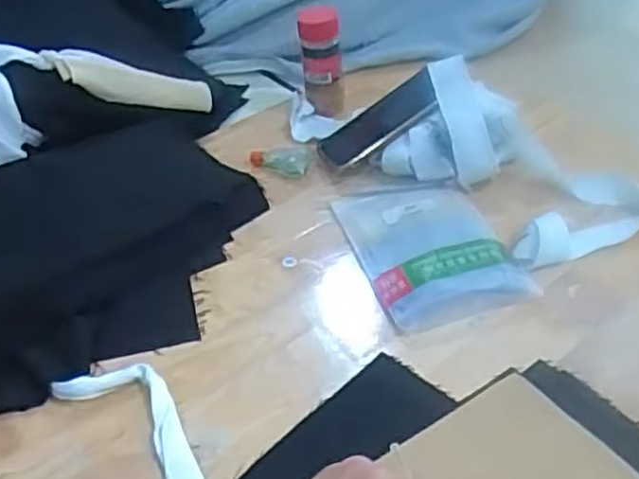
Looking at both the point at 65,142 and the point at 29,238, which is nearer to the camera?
the point at 29,238

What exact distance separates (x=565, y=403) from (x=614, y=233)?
18.4 centimetres

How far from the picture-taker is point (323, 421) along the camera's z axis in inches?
19.40

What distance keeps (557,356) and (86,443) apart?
32.9 cm

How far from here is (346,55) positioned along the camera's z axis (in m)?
0.887

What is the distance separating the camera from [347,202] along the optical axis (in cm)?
66.1

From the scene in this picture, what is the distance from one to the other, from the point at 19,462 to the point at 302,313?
0.218 metres

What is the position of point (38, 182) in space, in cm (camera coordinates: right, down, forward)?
(-25.2, -5.1, 67.5)

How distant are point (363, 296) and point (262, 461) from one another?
0.154 metres

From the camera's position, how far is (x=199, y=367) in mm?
546

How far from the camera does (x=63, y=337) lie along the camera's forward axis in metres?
0.568

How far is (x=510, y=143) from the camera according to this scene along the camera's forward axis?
0.664 meters

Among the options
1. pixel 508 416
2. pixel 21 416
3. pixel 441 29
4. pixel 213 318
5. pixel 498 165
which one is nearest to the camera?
pixel 508 416

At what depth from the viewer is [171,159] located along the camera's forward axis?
72.4 cm

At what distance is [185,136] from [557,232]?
379 mm

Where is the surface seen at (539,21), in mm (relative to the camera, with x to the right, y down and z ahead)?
(268, -266, 887)

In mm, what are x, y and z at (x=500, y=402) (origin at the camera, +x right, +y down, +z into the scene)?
(120, 108, 483)

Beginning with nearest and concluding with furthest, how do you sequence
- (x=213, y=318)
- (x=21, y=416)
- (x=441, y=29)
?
(x=21, y=416) → (x=213, y=318) → (x=441, y=29)

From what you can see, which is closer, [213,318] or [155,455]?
[155,455]

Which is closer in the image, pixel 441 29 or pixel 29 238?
pixel 29 238

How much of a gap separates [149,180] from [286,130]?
0.534ft

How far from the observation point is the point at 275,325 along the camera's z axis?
56.5cm

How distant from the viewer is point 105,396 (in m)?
0.527
